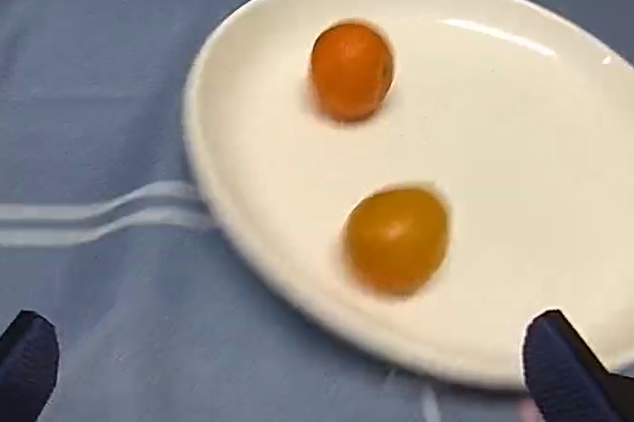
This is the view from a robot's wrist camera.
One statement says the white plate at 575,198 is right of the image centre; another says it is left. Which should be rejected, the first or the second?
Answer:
The second.
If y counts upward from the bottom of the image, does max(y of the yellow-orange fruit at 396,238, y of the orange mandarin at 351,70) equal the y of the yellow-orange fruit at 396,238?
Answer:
No.
